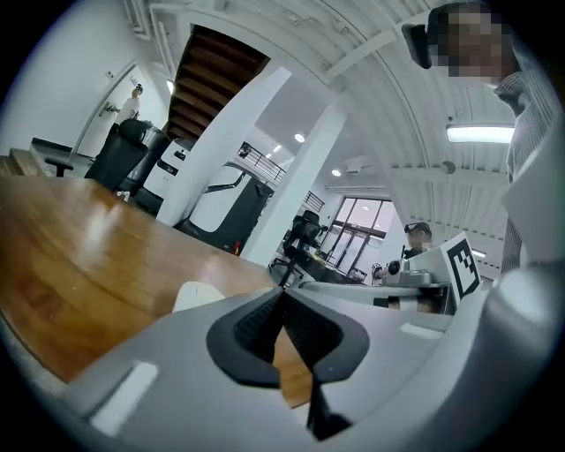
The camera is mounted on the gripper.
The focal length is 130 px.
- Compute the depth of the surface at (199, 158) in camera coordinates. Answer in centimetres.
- 106.2 cm
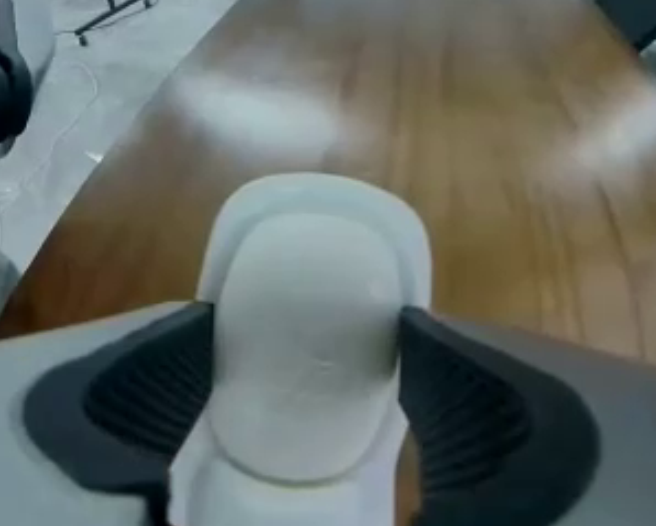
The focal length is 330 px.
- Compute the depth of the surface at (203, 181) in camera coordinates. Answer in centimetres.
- 21.2 cm
